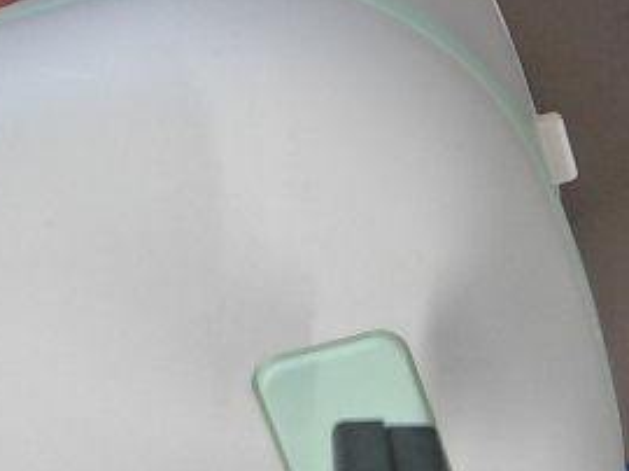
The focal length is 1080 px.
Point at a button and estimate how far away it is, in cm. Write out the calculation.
Position in the image: (336, 392)
Opposite edges: (280, 455), (424, 396)
Apparent span = sqrt((424 - 280)**2 + (455 - 396)**2) = 156 px
Physical span ~ 2.6 cm
Distance = focal length * physical span / apparent span = 1080 * 2.6 / 156 = 18.0 cm
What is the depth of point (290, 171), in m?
0.17
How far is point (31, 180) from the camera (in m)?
0.17
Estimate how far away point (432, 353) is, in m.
0.17
